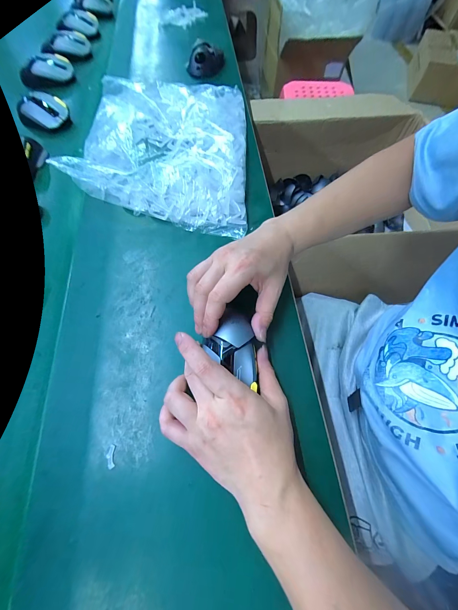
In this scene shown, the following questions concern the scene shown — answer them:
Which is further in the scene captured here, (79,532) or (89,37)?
(89,37)

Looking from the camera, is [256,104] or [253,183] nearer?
[253,183]

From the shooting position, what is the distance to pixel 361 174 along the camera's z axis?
0.320 m

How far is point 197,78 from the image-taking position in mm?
591

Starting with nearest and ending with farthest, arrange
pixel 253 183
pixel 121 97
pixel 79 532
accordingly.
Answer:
pixel 79 532 → pixel 253 183 → pixel 121 97

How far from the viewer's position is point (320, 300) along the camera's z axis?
476 millimetres

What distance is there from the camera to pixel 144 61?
2.041 ft

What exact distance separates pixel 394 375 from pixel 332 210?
0.216 metres

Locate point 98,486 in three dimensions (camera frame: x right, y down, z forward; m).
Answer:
(-0.127, 0.179, 0.246)

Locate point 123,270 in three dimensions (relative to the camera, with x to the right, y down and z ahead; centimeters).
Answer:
(-14.6, -4.8, 34.8)

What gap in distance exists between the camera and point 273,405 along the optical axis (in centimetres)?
24.9

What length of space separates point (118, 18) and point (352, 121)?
785mm

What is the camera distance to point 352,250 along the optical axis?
473 millimetres

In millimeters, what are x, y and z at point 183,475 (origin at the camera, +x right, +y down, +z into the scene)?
(-46, 175, 257)

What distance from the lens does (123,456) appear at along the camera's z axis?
0.255 meters

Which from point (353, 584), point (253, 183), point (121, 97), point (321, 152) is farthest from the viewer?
point (321, 152)

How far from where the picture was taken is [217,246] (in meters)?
0.374

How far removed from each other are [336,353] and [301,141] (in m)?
0.552

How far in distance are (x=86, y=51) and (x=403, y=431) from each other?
1.086 meters

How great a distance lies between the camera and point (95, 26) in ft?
2.368

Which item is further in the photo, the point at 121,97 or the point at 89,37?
the point at 89,37

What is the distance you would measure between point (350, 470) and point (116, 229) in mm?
485

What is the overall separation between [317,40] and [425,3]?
118.9cm
